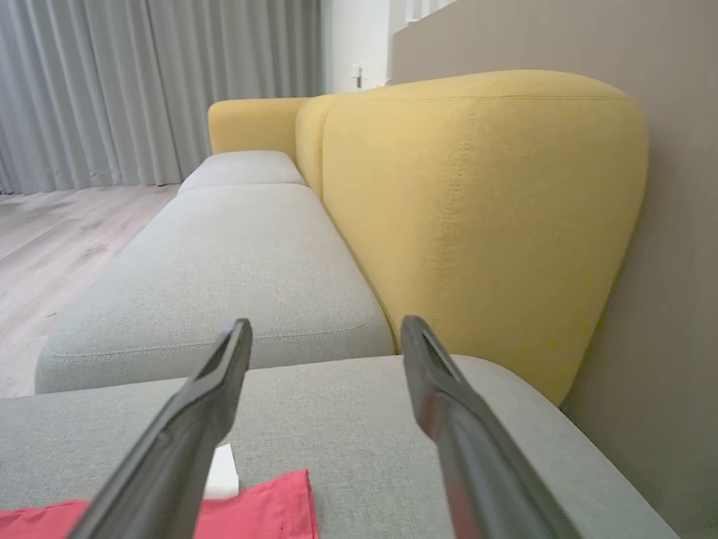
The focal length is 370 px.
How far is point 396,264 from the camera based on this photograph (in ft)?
2.046

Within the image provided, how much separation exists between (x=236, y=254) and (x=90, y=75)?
325.9 cm

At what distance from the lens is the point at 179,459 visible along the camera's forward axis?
6.1cm

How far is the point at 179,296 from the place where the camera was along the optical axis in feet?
1.902

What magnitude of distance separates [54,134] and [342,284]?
361.3 cm

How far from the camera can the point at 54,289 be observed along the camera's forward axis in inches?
53.29

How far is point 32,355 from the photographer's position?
0.963 metres

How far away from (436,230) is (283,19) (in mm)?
3314

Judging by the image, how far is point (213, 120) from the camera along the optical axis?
249.3 cm

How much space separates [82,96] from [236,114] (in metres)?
1.563

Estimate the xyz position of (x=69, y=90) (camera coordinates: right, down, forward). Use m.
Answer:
(-2.334, -1.463, 2.810)

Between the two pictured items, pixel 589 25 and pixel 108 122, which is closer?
pixel 589 25

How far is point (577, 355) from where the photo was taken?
2.020 ft

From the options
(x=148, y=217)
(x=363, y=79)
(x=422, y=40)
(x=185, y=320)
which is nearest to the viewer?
(x=185, y=320)

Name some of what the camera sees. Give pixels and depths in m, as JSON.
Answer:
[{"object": "hem", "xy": [261, 509], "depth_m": 0.241}, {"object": "yellow backrest", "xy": [476, 210], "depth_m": 0.482}]

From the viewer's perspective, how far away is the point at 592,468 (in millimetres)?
324

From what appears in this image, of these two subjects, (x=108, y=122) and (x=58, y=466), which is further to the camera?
(x=108, y=122)

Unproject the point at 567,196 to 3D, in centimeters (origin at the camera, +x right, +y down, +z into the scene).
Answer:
(25.8, -9.0, 49.2)
